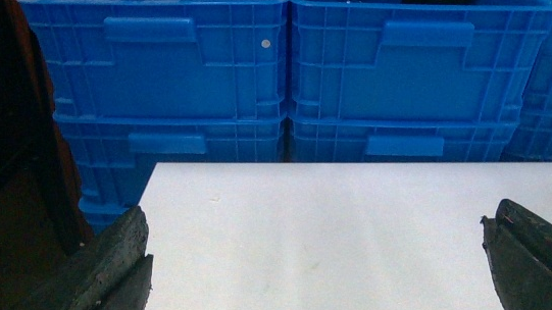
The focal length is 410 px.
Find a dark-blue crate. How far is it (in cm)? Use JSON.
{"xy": [147, 35], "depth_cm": 46.6}
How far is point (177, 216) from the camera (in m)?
0.465
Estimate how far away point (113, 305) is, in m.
0.086
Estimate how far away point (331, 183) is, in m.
0.519
